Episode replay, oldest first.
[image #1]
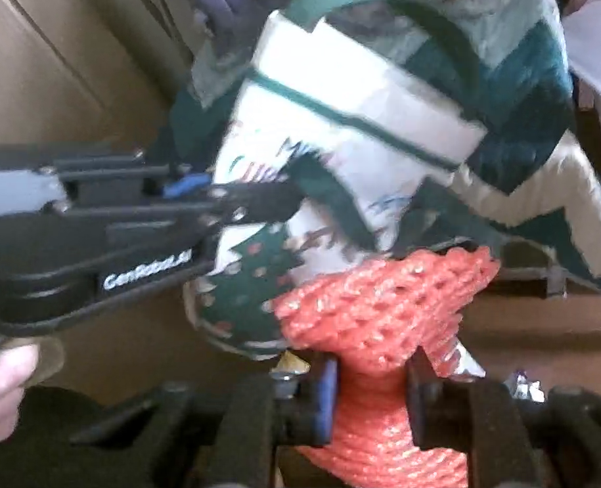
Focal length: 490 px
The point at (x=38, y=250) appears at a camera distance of 4.9 inches.
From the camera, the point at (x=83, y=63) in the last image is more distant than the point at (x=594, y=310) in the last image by 11.6 inches.
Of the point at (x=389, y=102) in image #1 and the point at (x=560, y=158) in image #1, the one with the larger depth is the point at (x=560, y=158) in image #1.
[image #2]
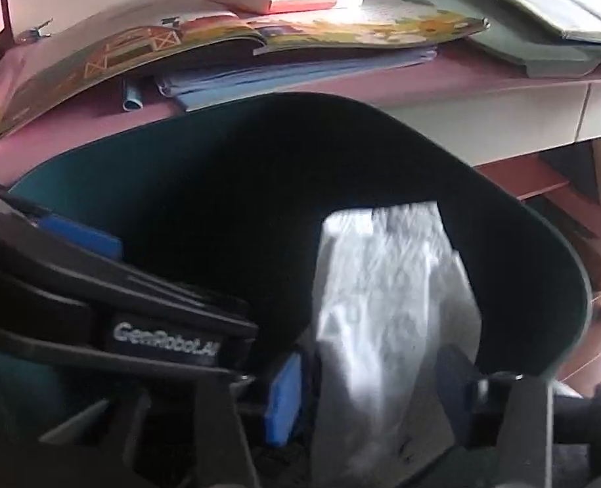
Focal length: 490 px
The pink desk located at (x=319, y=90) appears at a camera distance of 11.9 inches.
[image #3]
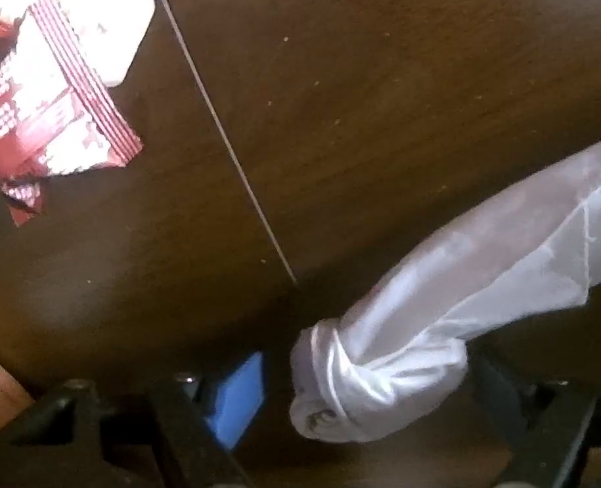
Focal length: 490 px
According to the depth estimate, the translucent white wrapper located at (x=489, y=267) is 4.6 inches from the camera.
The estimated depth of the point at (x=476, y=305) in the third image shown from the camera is 4.4 inches.
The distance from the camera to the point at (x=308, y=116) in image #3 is 5.4 inches.
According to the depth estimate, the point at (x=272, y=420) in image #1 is 3.2 inches from the camera.
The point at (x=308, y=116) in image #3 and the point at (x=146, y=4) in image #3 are 2.4 inches apart.
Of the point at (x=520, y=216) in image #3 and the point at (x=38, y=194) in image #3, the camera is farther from the point at (x=38, y=194) in image #3.
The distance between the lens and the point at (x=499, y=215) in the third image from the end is 21.1 inches.
